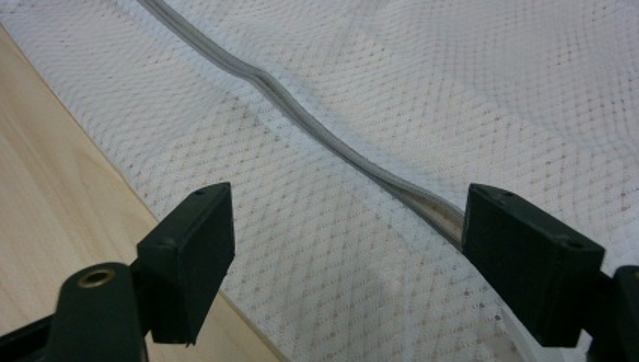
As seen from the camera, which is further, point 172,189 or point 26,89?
point 26,89

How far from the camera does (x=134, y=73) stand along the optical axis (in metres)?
0.195

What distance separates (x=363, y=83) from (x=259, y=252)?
0.367 ft

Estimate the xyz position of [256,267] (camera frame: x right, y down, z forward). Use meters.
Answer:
(-0.026, 0.036, 0.136)

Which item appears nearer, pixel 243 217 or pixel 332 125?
pixel 243 217

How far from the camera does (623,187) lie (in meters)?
0.155

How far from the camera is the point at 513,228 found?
0.077 m

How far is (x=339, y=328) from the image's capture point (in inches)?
4.89

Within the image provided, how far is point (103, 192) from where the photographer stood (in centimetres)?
15.5

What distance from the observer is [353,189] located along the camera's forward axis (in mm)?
154

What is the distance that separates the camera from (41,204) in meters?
0.152

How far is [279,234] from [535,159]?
131mm

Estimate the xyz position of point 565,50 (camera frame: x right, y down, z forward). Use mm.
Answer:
(155, -81, 204)

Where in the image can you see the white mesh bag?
(422, 97)

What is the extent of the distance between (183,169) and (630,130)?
0.232 m

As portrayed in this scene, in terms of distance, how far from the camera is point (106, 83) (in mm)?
190

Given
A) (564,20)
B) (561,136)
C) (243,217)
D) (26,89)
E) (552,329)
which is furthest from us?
(564,20)

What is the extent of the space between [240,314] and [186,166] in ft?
0.250
